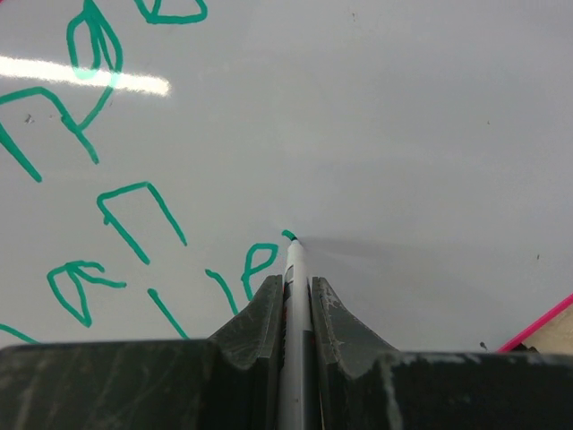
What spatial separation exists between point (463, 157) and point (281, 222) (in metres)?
0.092

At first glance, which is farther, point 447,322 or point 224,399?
point 447,322

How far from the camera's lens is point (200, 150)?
6.72 inches

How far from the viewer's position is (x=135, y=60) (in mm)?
157

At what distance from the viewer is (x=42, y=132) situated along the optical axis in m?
0.163

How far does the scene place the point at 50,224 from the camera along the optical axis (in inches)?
6.90

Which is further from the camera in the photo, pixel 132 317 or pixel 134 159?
pixel 132 317

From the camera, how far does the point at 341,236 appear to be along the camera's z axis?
18.9cm

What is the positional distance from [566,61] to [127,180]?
204 millimetres

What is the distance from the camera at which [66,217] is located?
175 mm

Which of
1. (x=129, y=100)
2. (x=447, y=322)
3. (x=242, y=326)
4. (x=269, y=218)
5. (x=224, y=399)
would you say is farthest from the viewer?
(x=447, y=322)

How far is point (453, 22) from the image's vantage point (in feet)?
0.529

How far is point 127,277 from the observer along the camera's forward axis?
18.6 cm

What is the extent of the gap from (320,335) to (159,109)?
0.394 feet

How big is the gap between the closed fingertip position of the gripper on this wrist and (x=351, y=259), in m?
0.054

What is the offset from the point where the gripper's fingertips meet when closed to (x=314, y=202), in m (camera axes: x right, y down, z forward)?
(0.008, -0.034, 0.035)

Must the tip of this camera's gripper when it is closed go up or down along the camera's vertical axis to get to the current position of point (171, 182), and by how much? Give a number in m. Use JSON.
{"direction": "up", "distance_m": 0.043}

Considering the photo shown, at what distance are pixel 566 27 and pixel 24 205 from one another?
249mm

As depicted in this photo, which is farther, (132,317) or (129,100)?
(132,317)

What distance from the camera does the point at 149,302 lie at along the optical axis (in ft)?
0.628

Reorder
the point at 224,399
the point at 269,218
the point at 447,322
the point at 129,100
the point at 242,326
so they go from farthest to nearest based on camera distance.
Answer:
the point at 447,322, the point at 269,218, the point at 129,100, the point at 242,326, the point at 224,399

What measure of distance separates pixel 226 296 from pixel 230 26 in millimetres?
121

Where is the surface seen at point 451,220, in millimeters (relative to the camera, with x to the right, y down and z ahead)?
(83, 3, 191)

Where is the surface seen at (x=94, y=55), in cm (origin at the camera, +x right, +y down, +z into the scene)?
(-7.5, -6.2, 15.6)

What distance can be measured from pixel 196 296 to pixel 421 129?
0.436 ft

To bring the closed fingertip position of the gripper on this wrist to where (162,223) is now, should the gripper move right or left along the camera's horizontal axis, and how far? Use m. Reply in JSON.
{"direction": "left", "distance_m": 0.061}

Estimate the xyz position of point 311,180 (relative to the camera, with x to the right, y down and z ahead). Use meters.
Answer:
(0.011, -0.016, 0.179)
